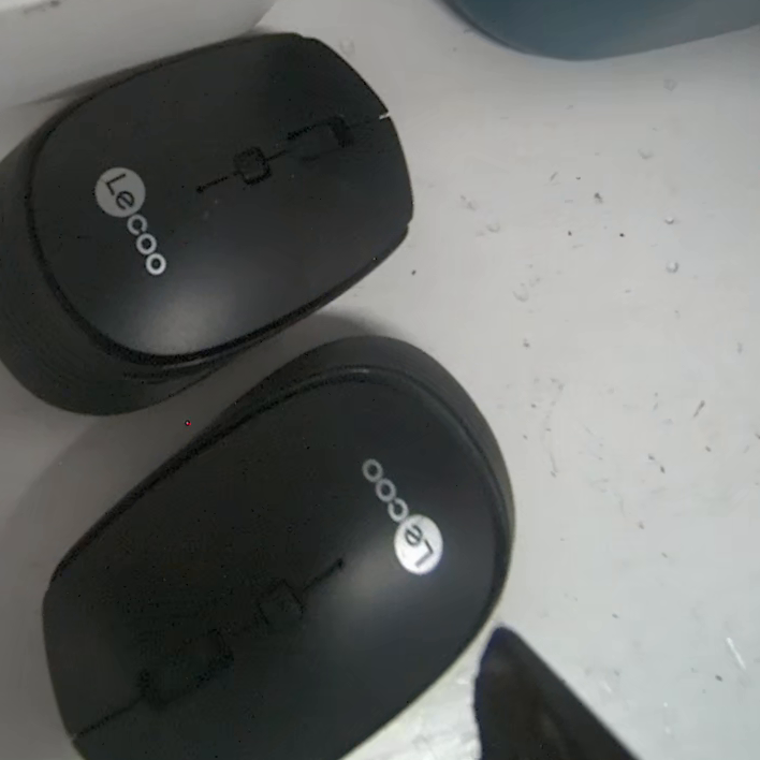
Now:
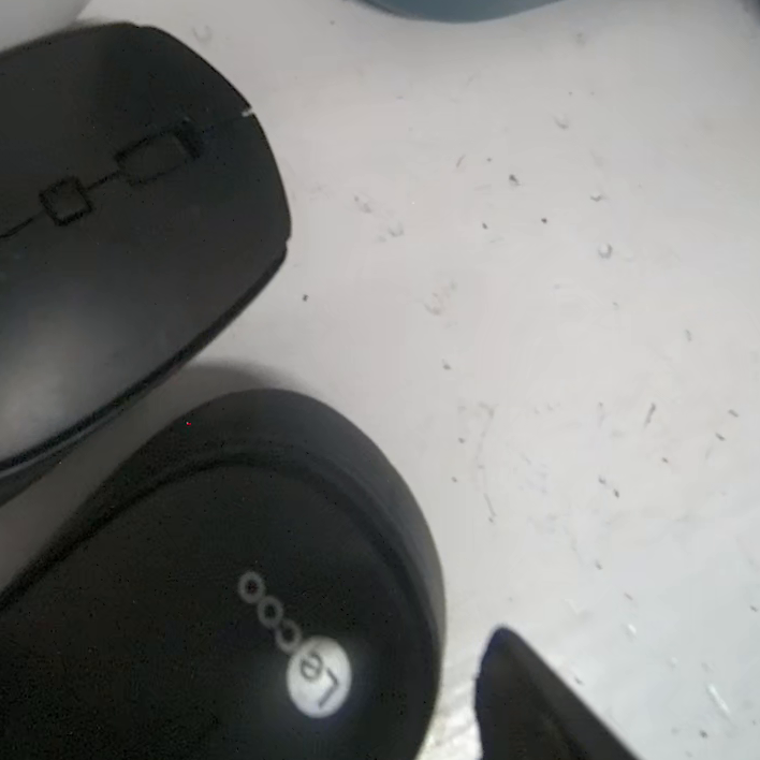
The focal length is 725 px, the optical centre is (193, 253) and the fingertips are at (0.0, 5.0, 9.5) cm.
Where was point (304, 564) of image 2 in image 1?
[413, 461]
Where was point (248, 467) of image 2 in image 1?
[374, 385]
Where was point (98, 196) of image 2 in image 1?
[274, 166]
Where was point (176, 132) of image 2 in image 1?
[332, 124]
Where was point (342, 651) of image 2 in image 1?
[438, 529]
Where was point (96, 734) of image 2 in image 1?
[247, 560]
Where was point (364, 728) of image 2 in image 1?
[448, 590]
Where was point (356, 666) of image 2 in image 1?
[447, 541]
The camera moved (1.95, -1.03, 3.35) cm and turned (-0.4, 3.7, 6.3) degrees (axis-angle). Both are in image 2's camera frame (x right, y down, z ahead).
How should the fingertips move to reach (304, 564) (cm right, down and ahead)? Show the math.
Match in image 1: (413, 461)
Lens distortion: small
Corrected for the turn = (413, 461) rotated by (0.4, -3.7, -6.3) degrees = (383, 429)
Shift in y = 429 - 564 = -135 px
Pixels from centre = 429 - 253 = 176 px
Depth = (focal length × move down - pixels from centre × move ahead) / shift = (725 × (-1.03) - 176 × 3.35) / (-135) = (-746.75 - 589.6) / (-135) = -1336.35 / (-135) = 9.9 cm
Right of the camera ≈ 1.5 cm
Down from the camera ≈ 4.0 cm
Offset = (right, down, depth) - fingertips = (1.5, 4.0, 9.9) - (0.0, 5.0, 9.5) = (1.5, -1.0, 0.4) cm
Between the fingers? maybe
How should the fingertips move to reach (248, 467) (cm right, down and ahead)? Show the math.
Match in image 1: (374, 385)
Lens distortion: small
Corrected for the turn = (374, 385) rotated by (0.4, -3.7, -6.3) degrees = (338, 360)
Shift in y = 360 - 467 = -107 px
Pixels from centre = 360 - 253 = 107 px
Depth = (focal length × move down - pixels from centre × move ahead) / shift = (725 × (-1.03) - 107 × 3.35) / (-107) = (-746.75 - 358.45) / (-107) = -1105.2 / (-107) = 10.3 cm
Right of the camera ≈ 0.8 cm
Down from the camera ≈ 2.8 cm
Offset = (right, down, depth) - fingertips = (0.8, 2.8, 10.3) - (0.0, 5.0, 9.5) = (0.8, -2.2, 0.8) cm
Between the fingers? no
